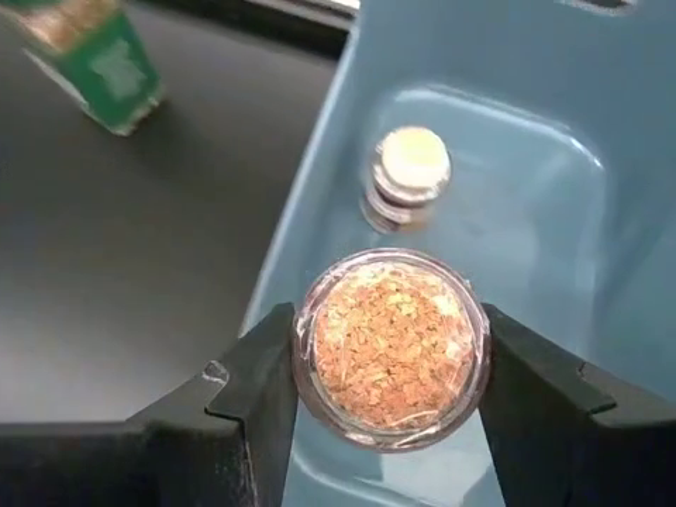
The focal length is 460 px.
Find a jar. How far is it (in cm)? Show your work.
Position in the image: (393, 342)
Opposite edges: (391, 248), (391, 451)
Size in the image = 451 - 248 = 203 px
Real size ≈ 3.8 cm
Depth = focal length · real size / size in the image = 460 · 3.8 / 203 = 8.6 cm
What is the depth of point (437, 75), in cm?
27.9
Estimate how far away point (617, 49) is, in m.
0.23
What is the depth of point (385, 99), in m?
0.28
